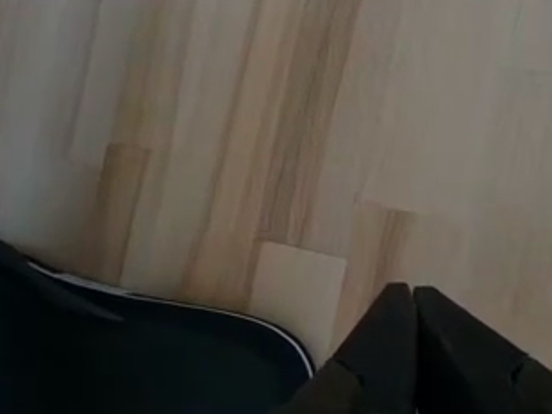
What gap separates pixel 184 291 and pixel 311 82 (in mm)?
117

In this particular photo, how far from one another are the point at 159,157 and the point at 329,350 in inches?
5.07

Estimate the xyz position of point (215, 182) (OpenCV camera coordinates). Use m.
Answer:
(-0.028, -0.011, 0.287)

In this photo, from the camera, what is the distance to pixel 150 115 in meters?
0.31

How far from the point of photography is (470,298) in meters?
0.23

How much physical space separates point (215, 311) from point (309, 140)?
0.09 meters

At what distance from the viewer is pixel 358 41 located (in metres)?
0.26

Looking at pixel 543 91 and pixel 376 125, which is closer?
pixel 543 91

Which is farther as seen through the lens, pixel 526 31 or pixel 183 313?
pixel 183 313

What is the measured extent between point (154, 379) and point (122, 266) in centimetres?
6.3

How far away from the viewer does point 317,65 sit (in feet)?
0.88

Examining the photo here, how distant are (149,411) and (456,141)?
182 millimetres

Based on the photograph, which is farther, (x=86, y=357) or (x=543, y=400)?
(x=86, y=357)

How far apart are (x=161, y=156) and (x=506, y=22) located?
175 mm

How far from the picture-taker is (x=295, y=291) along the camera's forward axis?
0.864 ft

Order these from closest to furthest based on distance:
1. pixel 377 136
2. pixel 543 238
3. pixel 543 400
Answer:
pixel 543 400 → pixel 543 238 → pixel 377 136

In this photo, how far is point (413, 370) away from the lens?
0.234 ft

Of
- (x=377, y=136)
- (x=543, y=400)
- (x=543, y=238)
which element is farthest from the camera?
(x=377, y=136)

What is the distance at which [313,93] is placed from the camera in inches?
10.59

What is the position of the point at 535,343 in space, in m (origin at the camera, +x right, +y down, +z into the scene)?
(0.103, 0.055, 0.218)

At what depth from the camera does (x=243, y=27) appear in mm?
288

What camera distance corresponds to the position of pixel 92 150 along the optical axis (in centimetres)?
31.9

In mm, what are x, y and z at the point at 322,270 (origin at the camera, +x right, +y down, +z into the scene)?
(21, 28, 259)
